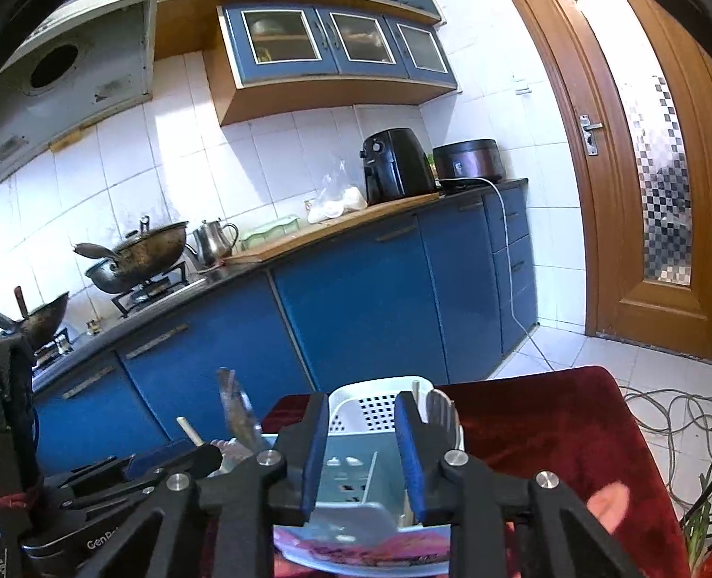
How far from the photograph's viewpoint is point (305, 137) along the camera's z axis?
119.4 centimetres

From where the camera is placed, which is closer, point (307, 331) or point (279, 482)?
point (279, 482)

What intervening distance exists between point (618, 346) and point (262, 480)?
1.619 metres

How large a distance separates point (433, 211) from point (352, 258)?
339 mm

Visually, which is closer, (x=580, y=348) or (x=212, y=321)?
(x=212, y=321)

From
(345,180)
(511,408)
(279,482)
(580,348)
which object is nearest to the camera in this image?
(279,482)

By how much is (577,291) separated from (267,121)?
5.228 ft

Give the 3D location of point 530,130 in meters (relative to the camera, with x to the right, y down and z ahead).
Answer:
(0.785, -0.751, 1.107)

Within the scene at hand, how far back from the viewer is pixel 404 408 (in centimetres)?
10.4

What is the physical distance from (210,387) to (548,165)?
1.519 metres

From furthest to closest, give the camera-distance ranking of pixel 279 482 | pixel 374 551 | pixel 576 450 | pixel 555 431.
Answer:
pixel 555 431 > pixel 576 450 > pixel 374 551 > pixel 279 482

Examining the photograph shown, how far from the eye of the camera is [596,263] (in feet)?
3.527

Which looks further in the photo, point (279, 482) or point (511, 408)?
point (511, 408)

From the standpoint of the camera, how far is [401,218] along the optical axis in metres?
0.850

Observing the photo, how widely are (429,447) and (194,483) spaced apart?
0.069 m

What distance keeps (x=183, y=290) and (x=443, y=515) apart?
25.70 inches

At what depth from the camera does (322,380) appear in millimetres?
752

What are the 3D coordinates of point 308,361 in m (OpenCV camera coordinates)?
(-0.117, 0.174, 0.724)

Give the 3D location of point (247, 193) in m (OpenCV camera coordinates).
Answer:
(-0.413, -0.372, 1.091)

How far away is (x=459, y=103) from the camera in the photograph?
4.349 feet

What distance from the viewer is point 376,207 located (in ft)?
2.869

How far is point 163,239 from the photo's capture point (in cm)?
64.8

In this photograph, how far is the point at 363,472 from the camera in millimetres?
218
